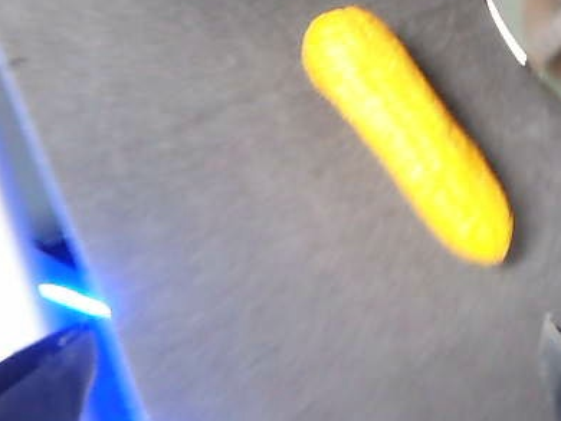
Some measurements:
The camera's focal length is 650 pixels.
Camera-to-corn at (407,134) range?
27.2 cm
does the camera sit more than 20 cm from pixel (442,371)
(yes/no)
Yes
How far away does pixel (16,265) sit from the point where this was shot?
32.2 cm
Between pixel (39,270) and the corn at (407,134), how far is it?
18.5 cm
